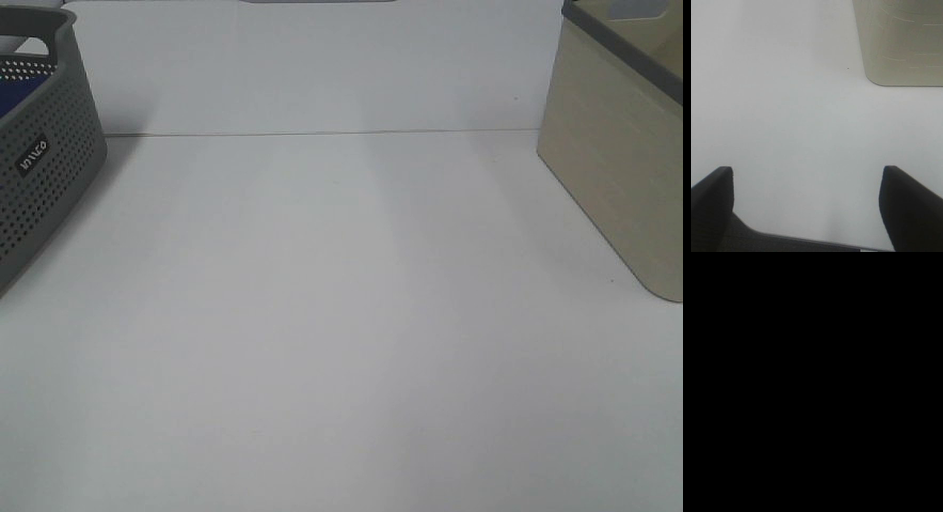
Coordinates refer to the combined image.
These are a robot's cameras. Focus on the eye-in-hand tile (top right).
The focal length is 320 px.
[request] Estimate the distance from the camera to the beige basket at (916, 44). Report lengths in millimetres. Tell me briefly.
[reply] Around 339 mm.
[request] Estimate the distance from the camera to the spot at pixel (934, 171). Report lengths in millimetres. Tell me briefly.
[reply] Around 354 mm.
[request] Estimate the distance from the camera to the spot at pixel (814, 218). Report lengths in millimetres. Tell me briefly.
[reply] Around 325 mm.
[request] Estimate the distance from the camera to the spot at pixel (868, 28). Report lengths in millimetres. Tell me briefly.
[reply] Around 375 mm.
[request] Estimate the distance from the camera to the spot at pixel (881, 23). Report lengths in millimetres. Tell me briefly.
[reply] Around 328 mm.
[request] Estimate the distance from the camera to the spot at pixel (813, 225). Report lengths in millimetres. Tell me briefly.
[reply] Around 321 mm.
